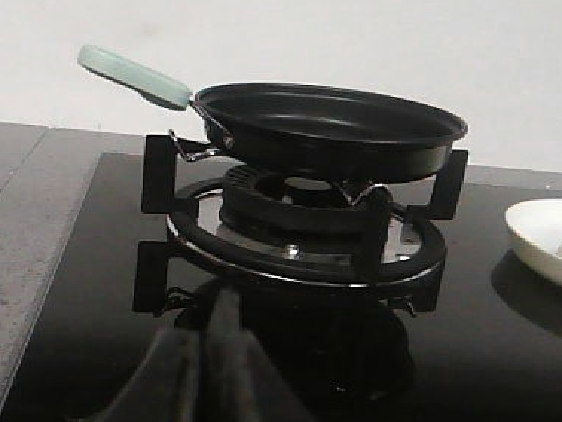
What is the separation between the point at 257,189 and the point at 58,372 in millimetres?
196

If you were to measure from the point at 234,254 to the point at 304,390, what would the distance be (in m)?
0.120

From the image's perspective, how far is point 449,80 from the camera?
29.43 inches

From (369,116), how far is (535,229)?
0.137m

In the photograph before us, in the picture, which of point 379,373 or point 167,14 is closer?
point 379,373

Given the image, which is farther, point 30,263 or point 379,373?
point 30,263

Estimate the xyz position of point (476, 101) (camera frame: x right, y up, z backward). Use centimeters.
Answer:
(19.5, 11.0, -76.0)

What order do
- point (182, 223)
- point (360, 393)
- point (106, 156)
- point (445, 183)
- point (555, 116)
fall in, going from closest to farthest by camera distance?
point (360, 393) < point (182, 223) < point (445, 183) < point (106, 156) < point (555, 116)

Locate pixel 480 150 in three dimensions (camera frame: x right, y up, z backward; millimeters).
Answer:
(205, 62, -780)

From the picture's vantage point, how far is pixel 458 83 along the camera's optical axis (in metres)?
0.750

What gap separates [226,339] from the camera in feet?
0.371

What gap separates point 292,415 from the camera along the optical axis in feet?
0.302

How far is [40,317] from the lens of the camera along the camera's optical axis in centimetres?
33.3

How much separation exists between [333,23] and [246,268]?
1.242ft

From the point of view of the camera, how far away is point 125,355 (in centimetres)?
31.0

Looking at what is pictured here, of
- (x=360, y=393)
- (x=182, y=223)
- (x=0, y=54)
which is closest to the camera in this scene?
(x=360, y=393)

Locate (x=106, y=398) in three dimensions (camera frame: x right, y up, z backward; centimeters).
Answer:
(-6.8, -7.3, -27.9)

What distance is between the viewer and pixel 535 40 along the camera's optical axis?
0.746m

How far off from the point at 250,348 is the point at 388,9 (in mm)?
649

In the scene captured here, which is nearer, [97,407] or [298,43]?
[97,407]

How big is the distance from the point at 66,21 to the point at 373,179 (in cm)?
41.0

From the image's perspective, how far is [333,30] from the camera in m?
0.712

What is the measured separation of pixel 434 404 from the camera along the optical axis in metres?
0.307
